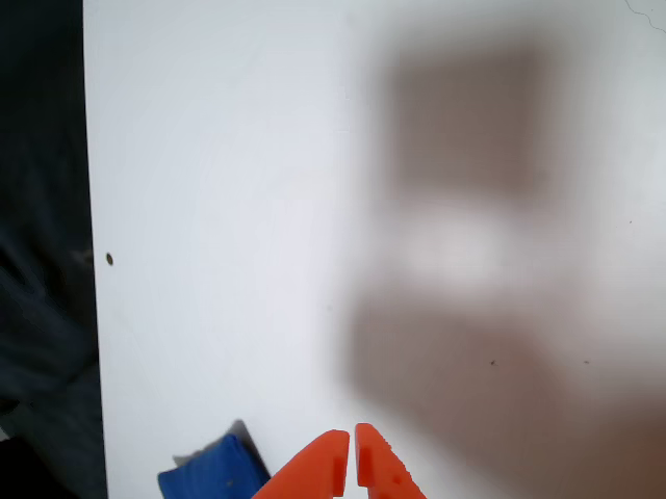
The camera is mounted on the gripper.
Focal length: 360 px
the point at x=488, y=28 distance from viewpoint ... 8 centimetres
less depth (the point at x=279, y=26 vs the point at x=133, y=75) ... The point at x=279, y=26
foreground pick, the point at x=660, y=309 vs the point at x=305, y=70 ... The point at x=660, y=309
the point at x=91, y=35 observed depth ... 17 centimetres
sensor-to-point at x=281, y=100 distance ... 12 centimetres
dist the point at x=488, y=28 to the point at x=281, y=100 ... 7 centimetres
dist the point at x=279, y=26 to the point at x=305, y=70 ... 2 centimetres
d(the point at x=660, y=309, the point at x=133, y=75) ... 20 centimetres
